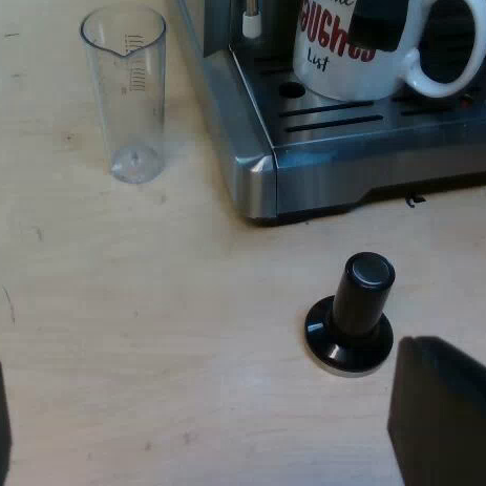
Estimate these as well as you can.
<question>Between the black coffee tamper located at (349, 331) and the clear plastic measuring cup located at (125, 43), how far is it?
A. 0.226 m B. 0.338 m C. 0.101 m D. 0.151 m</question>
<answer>A</answer>
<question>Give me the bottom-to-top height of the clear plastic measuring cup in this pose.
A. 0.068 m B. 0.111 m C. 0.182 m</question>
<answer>B</answer>
